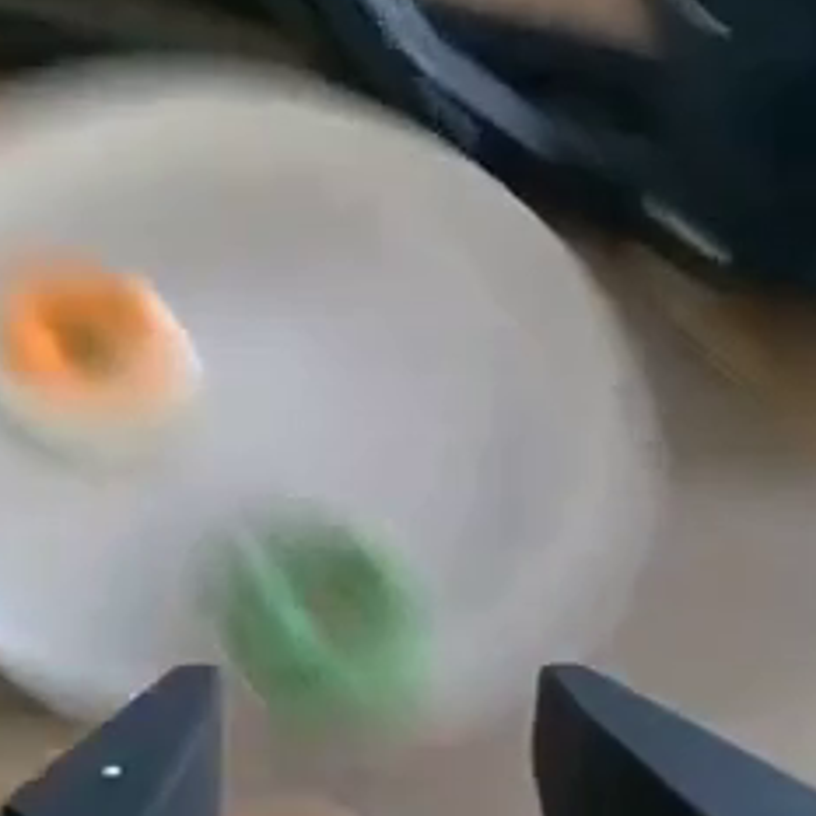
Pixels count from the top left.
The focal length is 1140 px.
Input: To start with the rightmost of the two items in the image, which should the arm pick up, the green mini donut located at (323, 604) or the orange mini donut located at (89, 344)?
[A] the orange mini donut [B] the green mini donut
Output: B
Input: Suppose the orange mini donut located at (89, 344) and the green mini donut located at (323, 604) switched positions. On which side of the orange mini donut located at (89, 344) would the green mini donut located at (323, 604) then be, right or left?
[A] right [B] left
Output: B
